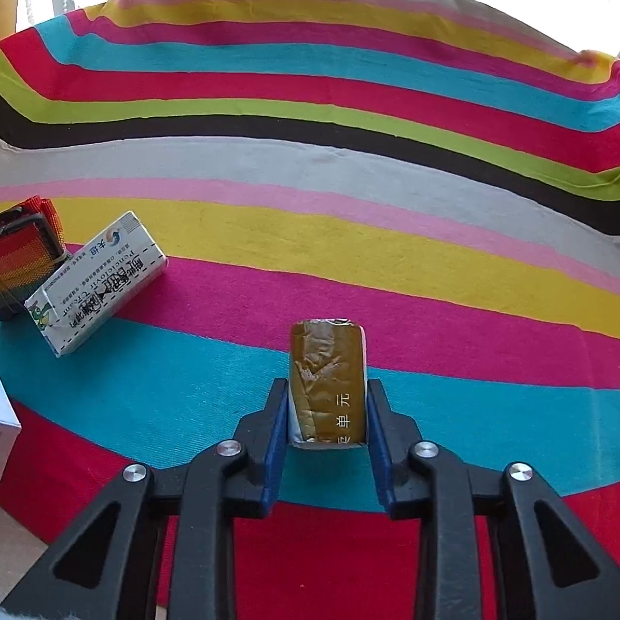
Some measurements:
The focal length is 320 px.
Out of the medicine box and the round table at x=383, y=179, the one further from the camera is the round table.
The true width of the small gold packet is 2.7 centimeters.
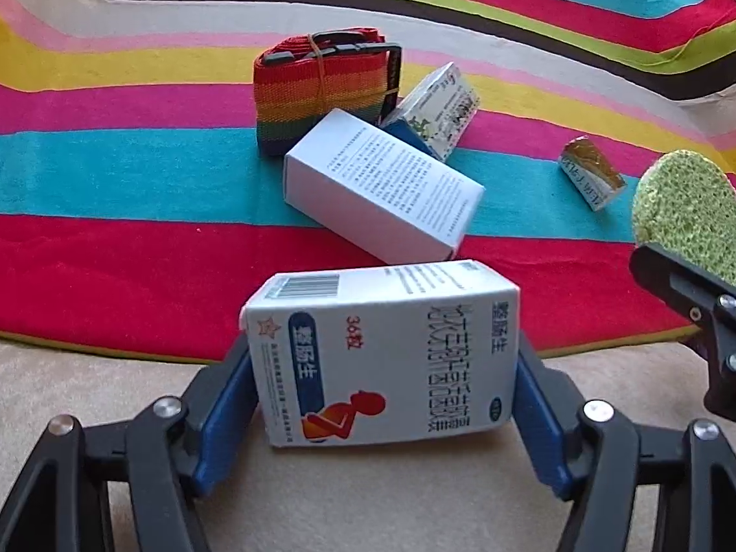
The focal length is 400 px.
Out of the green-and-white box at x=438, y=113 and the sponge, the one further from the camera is the green-and-white box.
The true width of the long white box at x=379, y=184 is 5.3 centimeters.
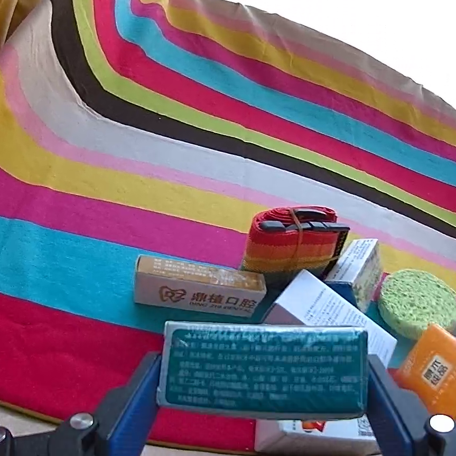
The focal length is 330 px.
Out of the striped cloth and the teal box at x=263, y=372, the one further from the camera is the striped cloth.
